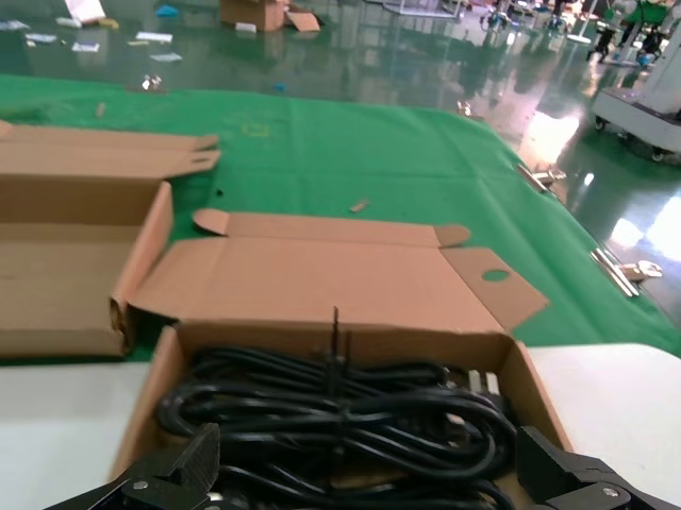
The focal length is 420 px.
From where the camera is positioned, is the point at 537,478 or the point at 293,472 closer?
the point at 537,478

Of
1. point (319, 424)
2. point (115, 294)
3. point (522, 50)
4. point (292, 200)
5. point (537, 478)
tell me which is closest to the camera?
point (537, 478)

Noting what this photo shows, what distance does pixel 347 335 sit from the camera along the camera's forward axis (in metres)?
0.29

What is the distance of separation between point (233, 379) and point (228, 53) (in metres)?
3.67

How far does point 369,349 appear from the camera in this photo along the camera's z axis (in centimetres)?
30.0

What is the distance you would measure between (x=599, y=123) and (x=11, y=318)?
3706 mm

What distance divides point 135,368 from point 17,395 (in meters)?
0.07

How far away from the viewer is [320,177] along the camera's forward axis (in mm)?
568

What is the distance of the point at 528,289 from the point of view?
35.2 cm

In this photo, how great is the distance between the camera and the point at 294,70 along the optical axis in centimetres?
330.8

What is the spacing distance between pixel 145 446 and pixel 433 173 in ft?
1.68

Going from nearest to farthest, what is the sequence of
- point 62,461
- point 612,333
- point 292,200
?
1. point 62,461
2. point 612,333
3. point 292,200

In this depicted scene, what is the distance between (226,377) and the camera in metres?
0.28

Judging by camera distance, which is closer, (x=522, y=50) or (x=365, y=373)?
(x=365, y=373)

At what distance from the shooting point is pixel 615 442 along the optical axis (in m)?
0.31

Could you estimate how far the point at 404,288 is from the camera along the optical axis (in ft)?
1.19

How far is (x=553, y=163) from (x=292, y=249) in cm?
274.9

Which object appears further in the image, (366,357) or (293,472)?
(366,357)

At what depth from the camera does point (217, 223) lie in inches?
17.86

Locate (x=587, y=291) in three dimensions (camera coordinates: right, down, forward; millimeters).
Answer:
(267, 37, 451)

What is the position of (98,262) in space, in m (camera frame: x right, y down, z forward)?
(-0.230, 0.005, 0.389)

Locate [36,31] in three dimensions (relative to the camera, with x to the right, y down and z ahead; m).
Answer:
(-2.340, -1.734, 3.155)

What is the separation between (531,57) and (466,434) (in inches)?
221.70
